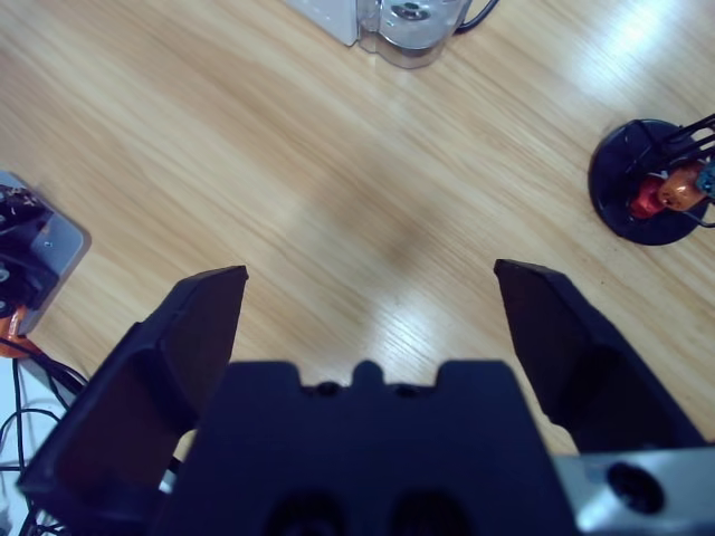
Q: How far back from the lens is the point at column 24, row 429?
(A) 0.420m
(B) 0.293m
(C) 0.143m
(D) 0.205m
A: (B) 0.293m
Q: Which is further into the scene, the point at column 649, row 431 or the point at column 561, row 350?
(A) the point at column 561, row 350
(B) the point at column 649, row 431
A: (A) the point at column 561, row 350
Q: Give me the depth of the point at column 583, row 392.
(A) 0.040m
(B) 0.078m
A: (B) 0.078m
